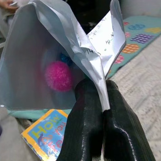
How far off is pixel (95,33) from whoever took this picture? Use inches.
Approx. 4.5 in.
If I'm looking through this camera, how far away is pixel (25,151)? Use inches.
Approx. 34.7 in.
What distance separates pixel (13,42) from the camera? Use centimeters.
Approx. 8.2 cm.
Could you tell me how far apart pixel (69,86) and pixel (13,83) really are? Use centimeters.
Approx. 4.0 cm.
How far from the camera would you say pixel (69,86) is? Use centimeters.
Approx. 10.7 cm.
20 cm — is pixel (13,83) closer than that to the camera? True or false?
True.
